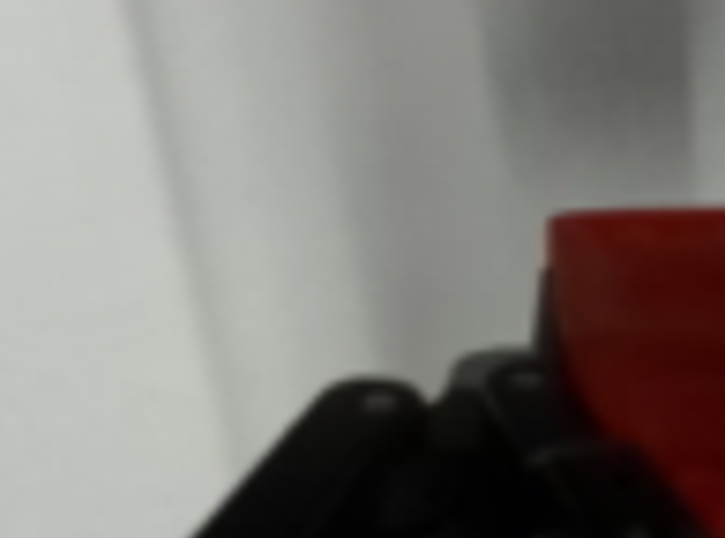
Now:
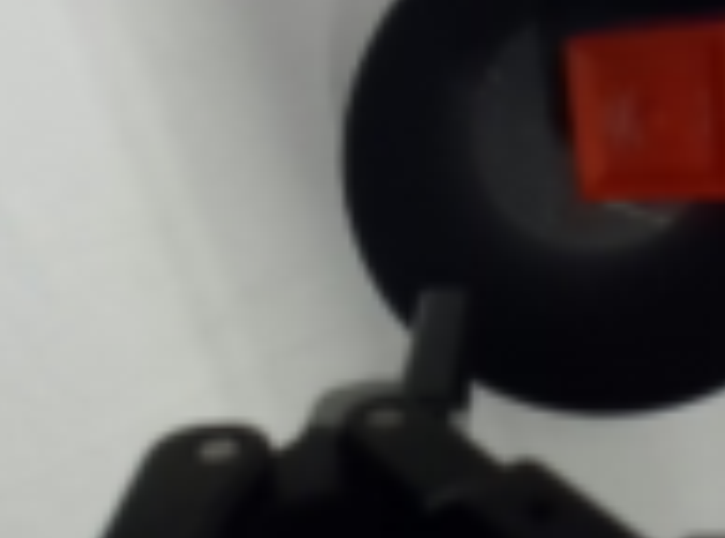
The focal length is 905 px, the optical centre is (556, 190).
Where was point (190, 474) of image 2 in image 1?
on the gripper
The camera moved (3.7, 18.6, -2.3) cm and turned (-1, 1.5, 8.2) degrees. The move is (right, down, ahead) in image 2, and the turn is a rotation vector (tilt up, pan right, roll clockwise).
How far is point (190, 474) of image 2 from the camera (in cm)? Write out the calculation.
Same point in image 1: it moves with the camera, so can't triangulate
Estimated depth ≈ 9.8 cm
